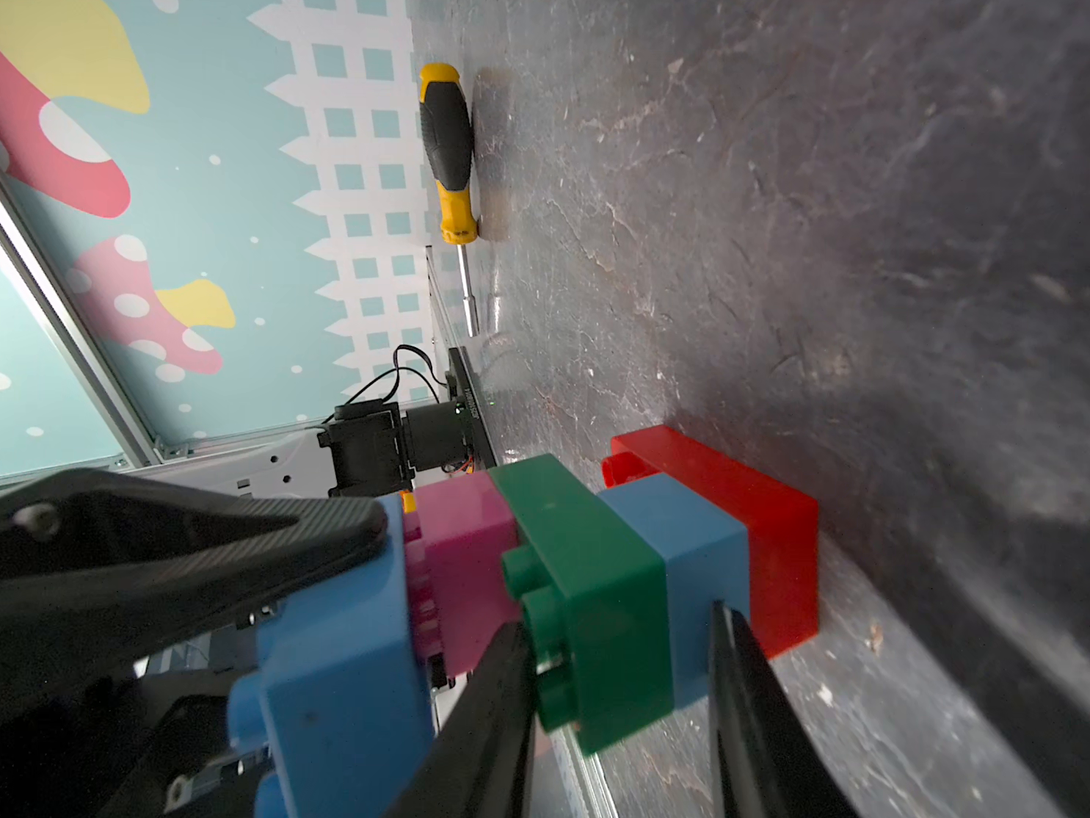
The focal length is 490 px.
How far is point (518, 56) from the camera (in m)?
0.23
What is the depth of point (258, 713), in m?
0.08
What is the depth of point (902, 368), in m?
0.08
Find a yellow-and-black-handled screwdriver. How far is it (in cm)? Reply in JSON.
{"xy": [445, 122], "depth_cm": 32.1}
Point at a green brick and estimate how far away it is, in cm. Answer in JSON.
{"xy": [583, 574], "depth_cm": 8.8}
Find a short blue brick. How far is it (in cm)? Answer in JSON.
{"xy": [691, 531], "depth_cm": 9.8}
